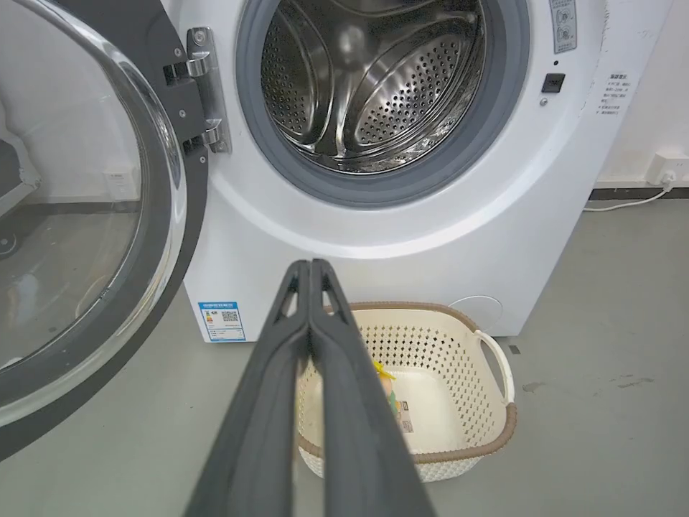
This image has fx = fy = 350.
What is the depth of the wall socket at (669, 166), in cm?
99.3
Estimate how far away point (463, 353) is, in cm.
56.1
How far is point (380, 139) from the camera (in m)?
0.80
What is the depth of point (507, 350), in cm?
68.4
